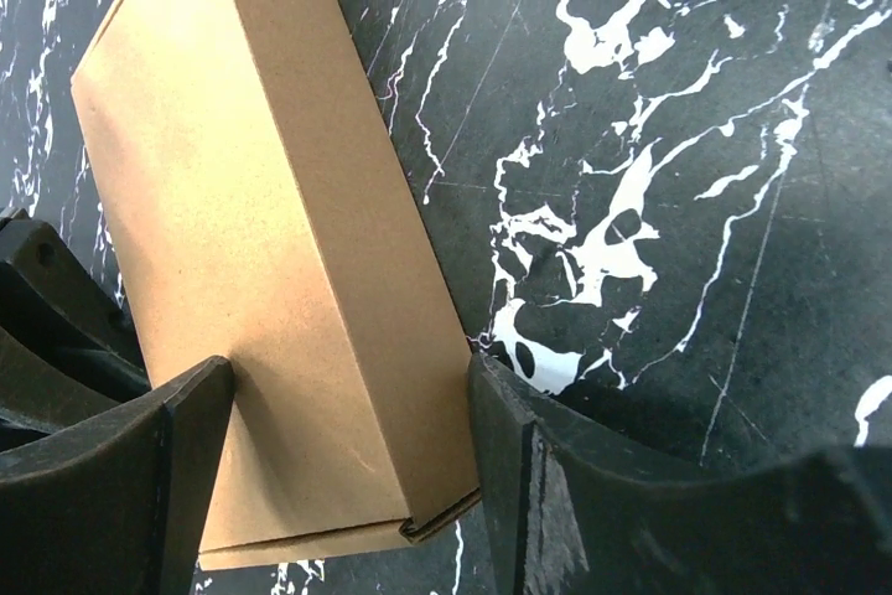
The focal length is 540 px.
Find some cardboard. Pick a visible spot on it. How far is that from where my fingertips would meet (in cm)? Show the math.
Where the fingertips would meet: pixel (346, 366), depth ≈ 14.9 cm
Cardboard: pixel (276, 260), depth ≈ 13.3 cm
Ahead = object depth - fingertip depth = 13.3 - 14.9 = -1.6 cm
Right of the fingertips ≈ -1.7 cm
Down from the fingertips ≈ -2.8 cm
Total distance = sqrt(ahead^2 + right^2 + down^2) = sqrt((-1.6)^2 + (-1.7)^2 + (-2.8)^2) = 3.6 cm
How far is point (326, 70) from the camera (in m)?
0.157
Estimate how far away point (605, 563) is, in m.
0.063
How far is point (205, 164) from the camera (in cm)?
14.8
